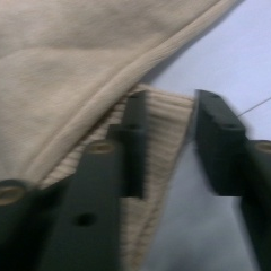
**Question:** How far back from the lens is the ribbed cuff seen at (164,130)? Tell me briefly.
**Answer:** Roughly 4.2 inches from the viewpoint.

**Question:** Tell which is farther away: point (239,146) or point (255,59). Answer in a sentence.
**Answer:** I'd go with point (255,59).

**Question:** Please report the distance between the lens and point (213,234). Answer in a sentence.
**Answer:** That's 4.2 inches.

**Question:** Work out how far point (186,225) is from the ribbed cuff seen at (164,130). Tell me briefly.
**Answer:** Around 1.8 inches, point to point.

